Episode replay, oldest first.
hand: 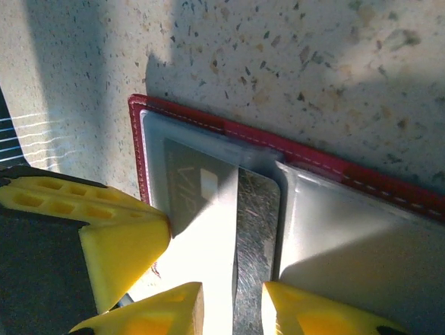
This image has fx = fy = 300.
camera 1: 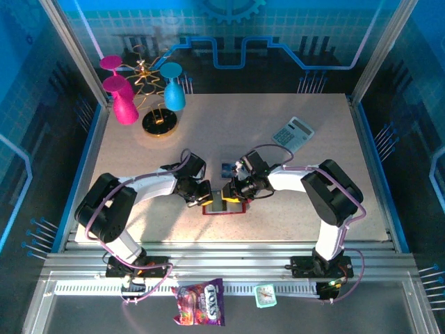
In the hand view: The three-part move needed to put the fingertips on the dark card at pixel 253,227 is 1 centimeter to the right, 2 centimeters up and 1 centimeter forward.
